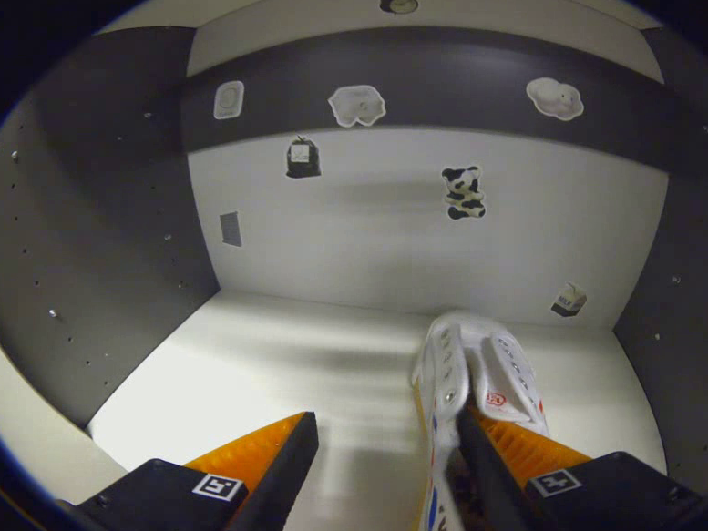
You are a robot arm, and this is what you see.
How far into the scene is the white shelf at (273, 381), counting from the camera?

0.22 m

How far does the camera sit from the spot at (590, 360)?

0.20 m

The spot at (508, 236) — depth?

0.23 m

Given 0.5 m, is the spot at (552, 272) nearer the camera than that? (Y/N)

Y

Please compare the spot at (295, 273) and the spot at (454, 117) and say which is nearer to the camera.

the spot at (454, 117)

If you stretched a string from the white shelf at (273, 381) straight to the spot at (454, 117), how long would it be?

0.29 m

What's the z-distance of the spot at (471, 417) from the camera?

0.12 m

